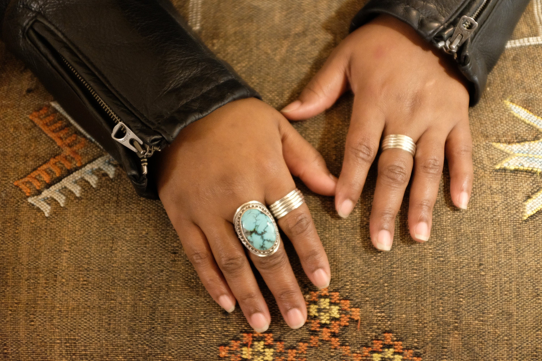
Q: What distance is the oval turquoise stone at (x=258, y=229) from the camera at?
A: I'd estimate 283 mm.
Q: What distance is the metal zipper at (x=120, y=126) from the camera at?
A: I'd estimate 285 mm.
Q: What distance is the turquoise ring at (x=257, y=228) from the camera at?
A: I'd estimate 283 mm.
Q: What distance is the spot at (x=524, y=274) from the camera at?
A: I'd estimate 293 mm.
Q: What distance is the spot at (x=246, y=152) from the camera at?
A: I'd estimate 301 mm.
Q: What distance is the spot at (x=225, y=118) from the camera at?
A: I'd estimate 310 mm.
